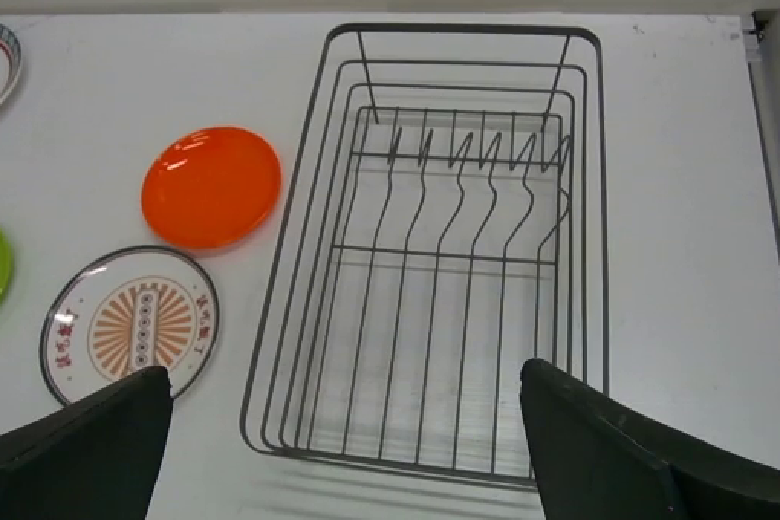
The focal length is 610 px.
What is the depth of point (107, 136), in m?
0.693
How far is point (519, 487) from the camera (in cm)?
48.9
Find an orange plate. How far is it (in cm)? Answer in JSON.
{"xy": [211, 188], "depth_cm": 63.9}
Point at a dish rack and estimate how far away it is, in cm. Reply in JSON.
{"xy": [442, 253], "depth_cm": 58.1}
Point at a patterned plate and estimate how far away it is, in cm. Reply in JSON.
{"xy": [139, 308], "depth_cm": 59.6}
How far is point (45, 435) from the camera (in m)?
0.098
